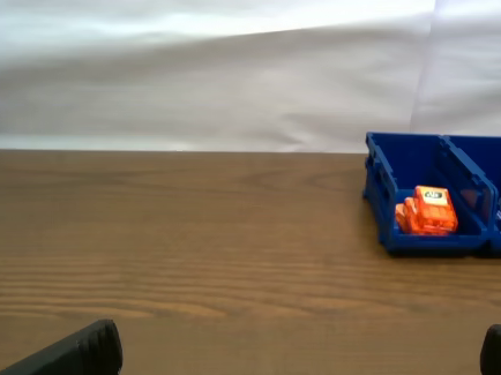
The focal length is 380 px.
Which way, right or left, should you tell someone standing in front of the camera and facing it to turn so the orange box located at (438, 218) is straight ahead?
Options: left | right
left
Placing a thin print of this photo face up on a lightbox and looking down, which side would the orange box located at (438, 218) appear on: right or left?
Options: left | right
right
